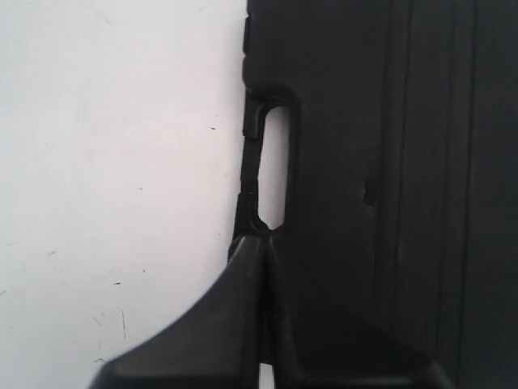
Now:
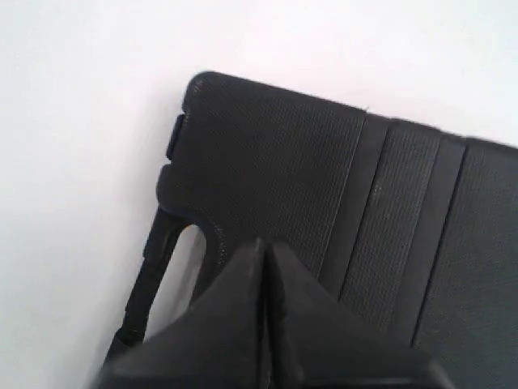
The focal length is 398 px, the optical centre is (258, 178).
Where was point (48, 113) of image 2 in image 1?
out of view
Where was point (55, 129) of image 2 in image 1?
out of view
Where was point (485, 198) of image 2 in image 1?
out of view
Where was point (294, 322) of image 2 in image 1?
on the gripper
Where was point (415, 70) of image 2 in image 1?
out of view
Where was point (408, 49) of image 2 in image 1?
out of view
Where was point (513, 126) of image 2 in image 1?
out of view
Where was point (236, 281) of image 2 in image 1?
on the gripper
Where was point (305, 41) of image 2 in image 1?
out of view
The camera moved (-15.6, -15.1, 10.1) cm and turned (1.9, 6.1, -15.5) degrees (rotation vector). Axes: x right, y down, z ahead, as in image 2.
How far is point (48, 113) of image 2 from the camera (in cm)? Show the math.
Match in image 1: out of view, so can't triangulate
Depth by eye ~ 28.5 cm
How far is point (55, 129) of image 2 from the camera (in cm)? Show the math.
Match in image 1: out of view, so can't triangulate
Depth by eye ~ 28.3 cm
